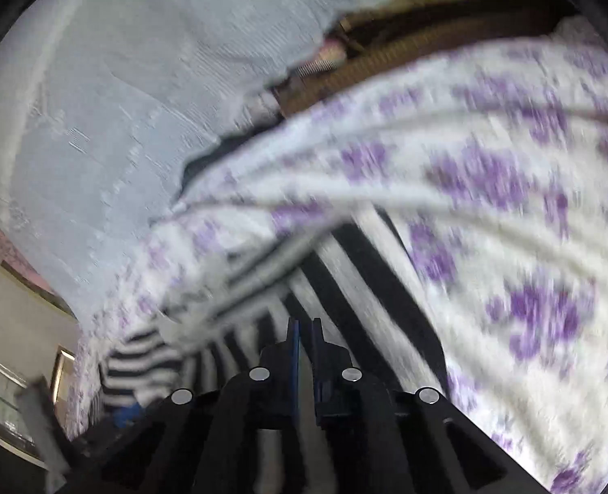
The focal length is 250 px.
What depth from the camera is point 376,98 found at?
0.200 m

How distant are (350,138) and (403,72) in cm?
11.0

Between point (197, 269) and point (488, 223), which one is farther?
point (197, 269)

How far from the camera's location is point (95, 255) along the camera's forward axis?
638 mm

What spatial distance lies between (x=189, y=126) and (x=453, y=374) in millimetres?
579

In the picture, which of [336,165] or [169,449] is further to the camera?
[336,165]

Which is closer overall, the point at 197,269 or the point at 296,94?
the point at 197,269

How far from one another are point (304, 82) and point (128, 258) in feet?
1.904

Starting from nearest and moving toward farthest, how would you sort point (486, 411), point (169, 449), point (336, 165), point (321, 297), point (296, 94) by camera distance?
point (169, 449) < point (486, 411) < point (321, 297) < point (336, 165) < point (296, 94)

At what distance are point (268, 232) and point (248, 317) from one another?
82 millimetres

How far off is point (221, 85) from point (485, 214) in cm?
47.3

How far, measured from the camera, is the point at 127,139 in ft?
1.435

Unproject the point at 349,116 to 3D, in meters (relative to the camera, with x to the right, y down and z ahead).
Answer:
(0.042, -0.123, 0.209)

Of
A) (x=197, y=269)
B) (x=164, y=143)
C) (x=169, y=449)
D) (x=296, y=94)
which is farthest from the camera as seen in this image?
(x=164, y=143)

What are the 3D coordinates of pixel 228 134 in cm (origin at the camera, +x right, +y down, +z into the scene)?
(-15.8, -23.8, 47.0)

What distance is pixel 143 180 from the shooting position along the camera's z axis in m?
0.522

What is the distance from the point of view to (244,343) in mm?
172

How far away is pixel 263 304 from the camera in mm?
183

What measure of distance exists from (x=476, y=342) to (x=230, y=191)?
0.300 meters

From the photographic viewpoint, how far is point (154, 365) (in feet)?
0.783

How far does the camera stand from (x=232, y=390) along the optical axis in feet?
0.225

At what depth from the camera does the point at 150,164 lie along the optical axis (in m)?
0.496

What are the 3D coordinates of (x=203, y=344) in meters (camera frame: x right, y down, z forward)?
(-0.093, 0.088, 0.204)
